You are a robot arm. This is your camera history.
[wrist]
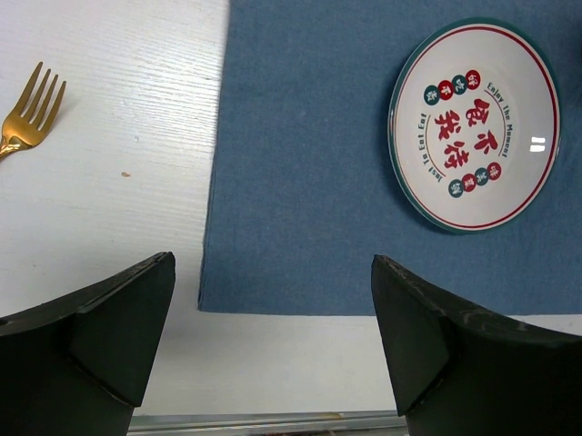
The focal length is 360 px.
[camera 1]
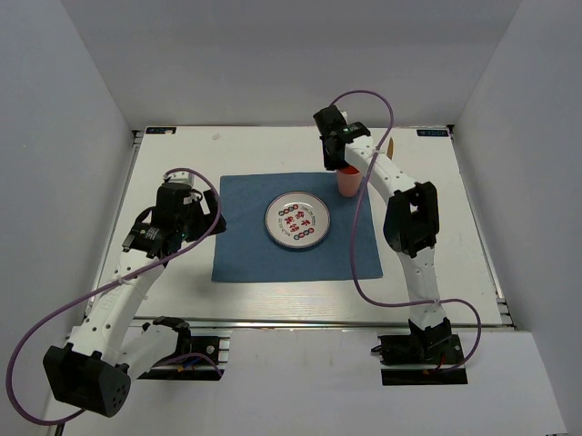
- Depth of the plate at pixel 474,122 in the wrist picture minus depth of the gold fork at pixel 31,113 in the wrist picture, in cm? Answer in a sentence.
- I'd say 9.7 centimeters.
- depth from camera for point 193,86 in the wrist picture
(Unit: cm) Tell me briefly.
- 28.6 centimeters from the camera.
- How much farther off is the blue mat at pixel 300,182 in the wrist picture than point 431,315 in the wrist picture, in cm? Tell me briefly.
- by 23.0 centimeters
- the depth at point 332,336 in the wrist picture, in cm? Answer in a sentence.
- The depth is 34.8 centimeters.
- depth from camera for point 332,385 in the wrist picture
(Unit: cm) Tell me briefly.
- Maybe 35.6 centimeters.
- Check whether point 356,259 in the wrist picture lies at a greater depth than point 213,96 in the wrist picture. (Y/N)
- Y
